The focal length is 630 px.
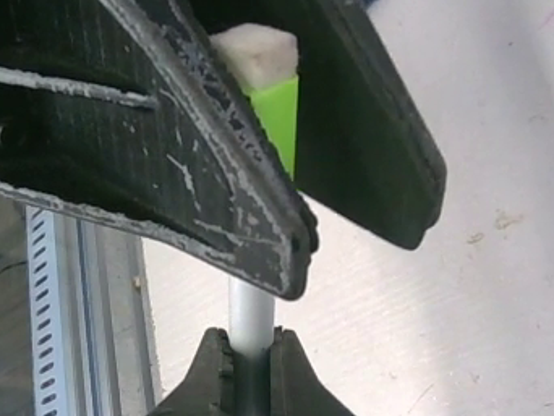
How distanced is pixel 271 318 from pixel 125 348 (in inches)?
10.55

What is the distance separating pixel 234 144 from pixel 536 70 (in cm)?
20.5

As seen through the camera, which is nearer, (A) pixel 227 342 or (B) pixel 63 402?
(A) pixel 227 342

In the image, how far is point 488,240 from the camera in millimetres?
251

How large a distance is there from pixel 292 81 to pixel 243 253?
0.095 feet

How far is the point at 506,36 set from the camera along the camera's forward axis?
0.27m

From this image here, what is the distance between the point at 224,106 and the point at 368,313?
0.20 m

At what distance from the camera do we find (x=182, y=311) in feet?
1.13

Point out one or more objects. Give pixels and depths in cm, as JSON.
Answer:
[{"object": "pen", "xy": [250, 318], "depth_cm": 12.3}]

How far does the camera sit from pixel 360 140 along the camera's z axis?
0.371ft

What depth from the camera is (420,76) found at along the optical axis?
0.955 ft

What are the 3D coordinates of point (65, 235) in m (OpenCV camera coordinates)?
(-0.149, 0.020, 0.439)

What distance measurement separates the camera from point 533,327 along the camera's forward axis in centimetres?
23.0

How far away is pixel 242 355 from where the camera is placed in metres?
0.12

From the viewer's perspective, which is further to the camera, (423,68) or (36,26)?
(423,68)

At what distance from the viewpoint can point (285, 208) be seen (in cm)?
8.9

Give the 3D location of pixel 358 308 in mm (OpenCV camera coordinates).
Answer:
(36, 45, 278)

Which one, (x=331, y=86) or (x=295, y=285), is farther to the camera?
(x=331, y=86)
